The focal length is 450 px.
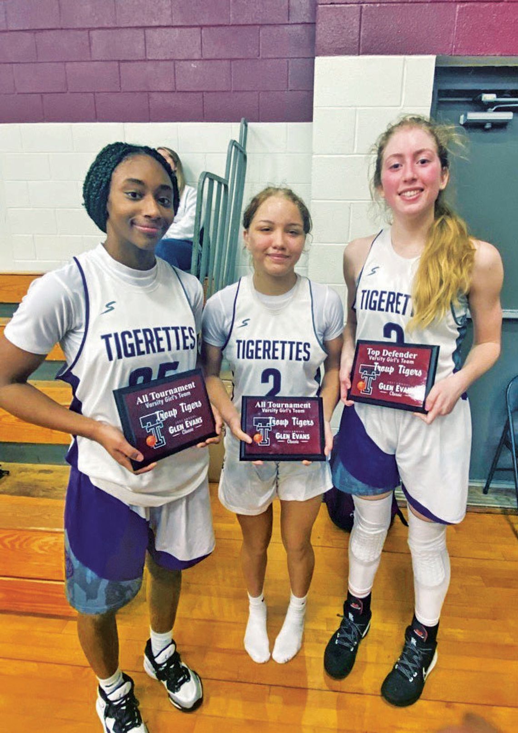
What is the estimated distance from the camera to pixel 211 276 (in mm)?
2451

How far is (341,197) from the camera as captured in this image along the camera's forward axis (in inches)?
87.5

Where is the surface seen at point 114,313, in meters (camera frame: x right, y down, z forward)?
(-0.34, -0.12, 1.05)

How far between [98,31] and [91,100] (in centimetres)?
37

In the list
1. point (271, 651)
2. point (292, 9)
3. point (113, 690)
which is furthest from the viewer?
point (292, 9)

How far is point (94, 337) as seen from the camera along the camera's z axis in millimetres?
1031

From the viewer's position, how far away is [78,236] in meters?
3.13

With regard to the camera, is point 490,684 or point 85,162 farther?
point 85,162

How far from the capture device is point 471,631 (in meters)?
1.72

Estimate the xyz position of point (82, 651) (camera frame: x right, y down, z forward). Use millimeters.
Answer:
(-638, 1028, 1620)

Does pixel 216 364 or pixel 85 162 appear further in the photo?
pixel 85 162

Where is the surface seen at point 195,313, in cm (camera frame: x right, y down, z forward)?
(-18, -15, 126)

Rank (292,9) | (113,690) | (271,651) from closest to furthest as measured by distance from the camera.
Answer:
(113,690) < (271,651) < (292,9)

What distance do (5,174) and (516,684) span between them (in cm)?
382

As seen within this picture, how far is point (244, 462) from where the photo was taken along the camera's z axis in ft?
4.54

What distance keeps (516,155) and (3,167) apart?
10.2 ft

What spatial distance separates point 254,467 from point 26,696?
1082 mm

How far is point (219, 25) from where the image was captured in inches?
102

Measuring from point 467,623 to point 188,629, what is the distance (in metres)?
1.08

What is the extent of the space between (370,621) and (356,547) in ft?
1.42

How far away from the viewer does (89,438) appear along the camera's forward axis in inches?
42.1

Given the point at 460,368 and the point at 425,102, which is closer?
the point at 460,368

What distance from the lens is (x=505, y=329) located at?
242 cm
